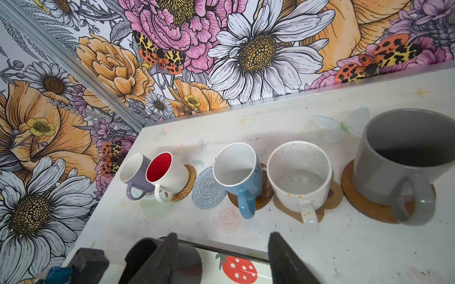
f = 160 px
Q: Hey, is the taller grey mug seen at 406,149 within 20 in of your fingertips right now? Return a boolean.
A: True
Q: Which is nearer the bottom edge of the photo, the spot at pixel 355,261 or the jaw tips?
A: The spot at pixel 355,261
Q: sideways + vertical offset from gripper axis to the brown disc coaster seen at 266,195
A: 3.7 in right / 5.6 in down
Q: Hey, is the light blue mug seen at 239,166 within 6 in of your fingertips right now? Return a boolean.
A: False
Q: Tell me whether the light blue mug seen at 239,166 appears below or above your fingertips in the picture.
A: Above
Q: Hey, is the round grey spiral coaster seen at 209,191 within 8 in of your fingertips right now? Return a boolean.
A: False
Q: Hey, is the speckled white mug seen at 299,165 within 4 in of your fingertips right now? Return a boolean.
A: False
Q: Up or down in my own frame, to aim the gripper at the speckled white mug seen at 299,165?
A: Down
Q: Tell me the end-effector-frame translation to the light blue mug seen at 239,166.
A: 1.5 in right / 3.5 in down / 8.7 in forward
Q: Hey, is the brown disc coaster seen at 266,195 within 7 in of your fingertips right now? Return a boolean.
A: False
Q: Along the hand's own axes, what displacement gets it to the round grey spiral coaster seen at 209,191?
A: 1.2 in left / 7.1 in down / 10.0 in forward
